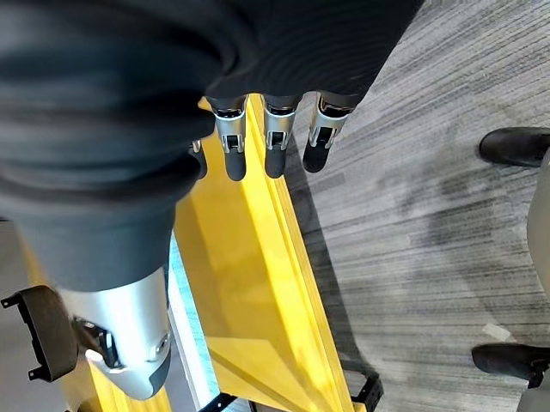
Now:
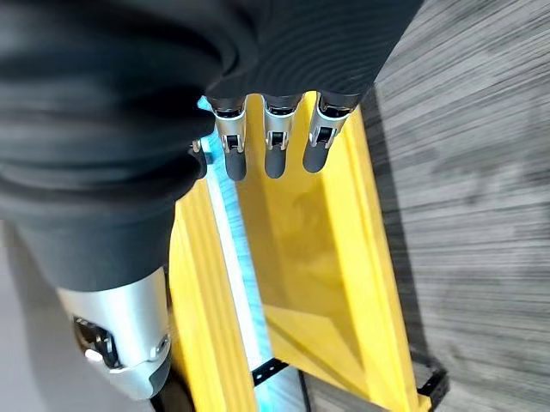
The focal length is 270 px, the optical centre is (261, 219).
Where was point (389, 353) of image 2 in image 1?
[322, 365]
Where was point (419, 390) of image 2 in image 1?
[355, 398]
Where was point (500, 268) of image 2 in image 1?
[405, 273]
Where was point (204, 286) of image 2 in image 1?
hidden
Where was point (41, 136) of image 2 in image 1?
on the gripper
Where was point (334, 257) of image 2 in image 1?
[267, 279]
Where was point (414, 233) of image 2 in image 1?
[335, 248]
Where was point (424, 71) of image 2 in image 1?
hidden
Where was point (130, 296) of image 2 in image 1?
on the gripper
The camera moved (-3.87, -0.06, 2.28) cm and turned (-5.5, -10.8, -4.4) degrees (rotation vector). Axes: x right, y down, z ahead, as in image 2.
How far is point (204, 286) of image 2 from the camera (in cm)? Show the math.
Match in image 1: hidden, so can't triangulate
Depth by eye ≈ 25.5 cm
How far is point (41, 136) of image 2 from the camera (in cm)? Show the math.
Match in image 1: it moves with the camera, so can't triangulate
Depth by eye ≈ 4.4 cm
